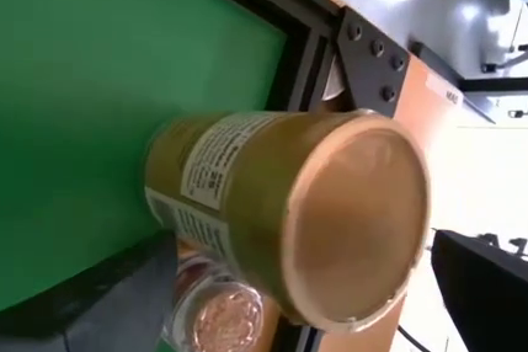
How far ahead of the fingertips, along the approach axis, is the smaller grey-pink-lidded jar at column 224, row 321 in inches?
Still 0.9 inches.
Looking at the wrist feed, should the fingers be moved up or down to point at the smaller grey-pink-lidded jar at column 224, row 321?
Down, toward the smaller grey-pink-lidded jar at column 224, row 321.
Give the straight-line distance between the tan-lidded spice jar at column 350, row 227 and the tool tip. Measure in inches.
About 0.6 inches.
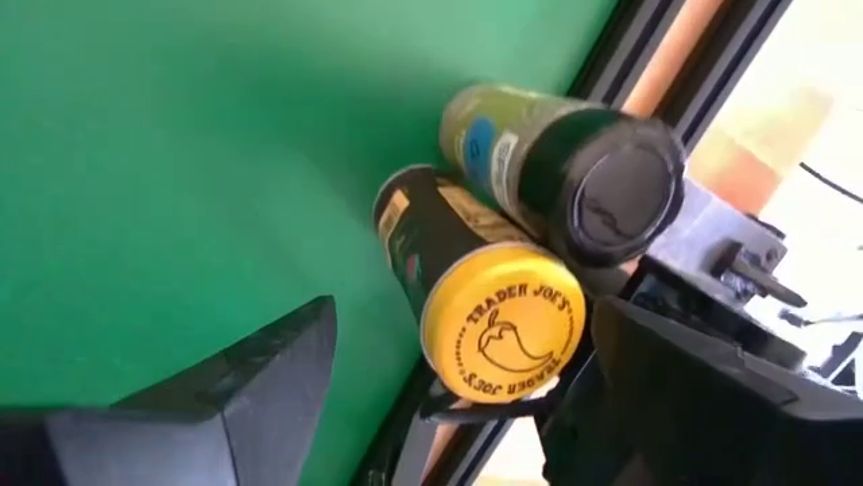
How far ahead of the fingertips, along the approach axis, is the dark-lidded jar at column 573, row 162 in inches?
Still 0.9 inches.
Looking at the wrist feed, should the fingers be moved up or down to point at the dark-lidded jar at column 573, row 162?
Up, toward the dark-lidded jar at column 573, row 162.
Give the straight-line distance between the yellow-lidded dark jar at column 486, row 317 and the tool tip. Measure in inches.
About 0.2 inches.
